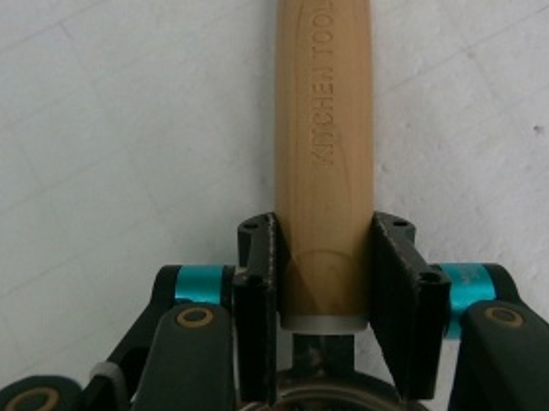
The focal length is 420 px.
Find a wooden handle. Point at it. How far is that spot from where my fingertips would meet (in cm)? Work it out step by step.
Where the fingertips would meet: at (311, 265), depth ≈ 11.2 cm
Wooden handle: at (322, 53), depth ≈ 8.9 cm
Forward = object depth - fingertip depth = 8.9 - 11.2 = -2.3 cm
Right of the fingertips ≈ 0.0 cm
Down from the fingertips ≈ -4.6 cm
Straight-line distance = sqrt(forward^2 + right^2 + down^2) = sqrt((-2.3)^2 + 0.0^2 + (-4.6)^2) = 5.1 cm
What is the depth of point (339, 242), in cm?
8.4
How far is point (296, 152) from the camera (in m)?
0.087
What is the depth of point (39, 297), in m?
0.107
